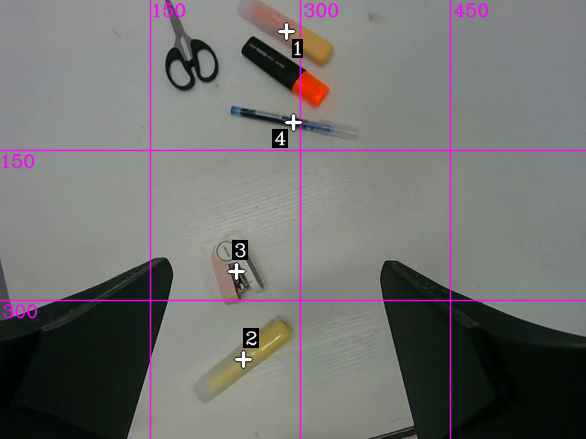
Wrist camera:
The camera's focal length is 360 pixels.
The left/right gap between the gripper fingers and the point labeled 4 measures 8 mm to the right.
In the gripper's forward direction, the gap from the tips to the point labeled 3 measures 115 mm.
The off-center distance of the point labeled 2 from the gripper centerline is 43 mm to the left.
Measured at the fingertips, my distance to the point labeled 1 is 331 mm.
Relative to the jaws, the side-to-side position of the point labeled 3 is 49 mm to the left.
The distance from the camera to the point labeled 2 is 369 mm.
